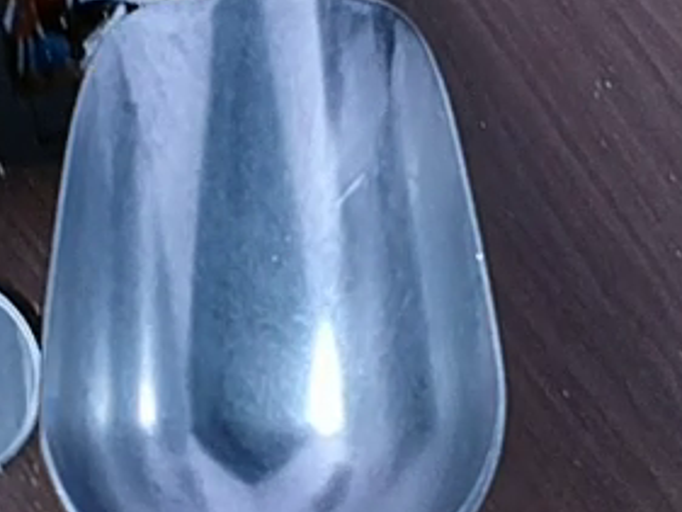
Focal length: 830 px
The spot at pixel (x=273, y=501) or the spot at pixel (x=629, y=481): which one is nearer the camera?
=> spot at pixel (x=273, y=501)
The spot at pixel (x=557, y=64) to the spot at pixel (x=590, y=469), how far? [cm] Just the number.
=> 23.0
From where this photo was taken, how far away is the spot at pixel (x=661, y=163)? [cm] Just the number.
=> 48.2
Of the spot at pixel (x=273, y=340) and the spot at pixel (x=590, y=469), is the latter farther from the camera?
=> yes
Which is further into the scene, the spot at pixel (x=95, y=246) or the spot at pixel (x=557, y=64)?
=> spot at pixel (x=557, y=64)
